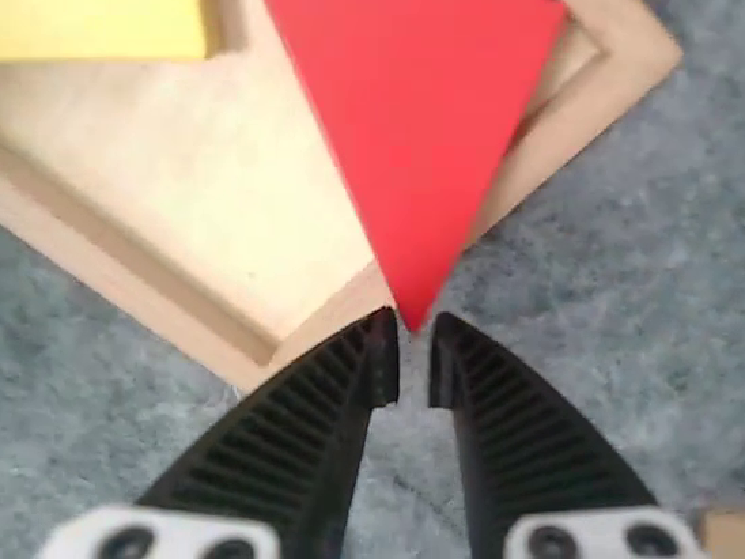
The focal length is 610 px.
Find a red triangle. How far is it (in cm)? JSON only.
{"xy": [419, 48], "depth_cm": 11.5}
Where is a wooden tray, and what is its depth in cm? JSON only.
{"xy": [180, 185], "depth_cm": 13.4}
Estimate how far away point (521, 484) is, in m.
0.08
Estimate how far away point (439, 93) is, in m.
0.12
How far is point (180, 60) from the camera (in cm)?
11.6
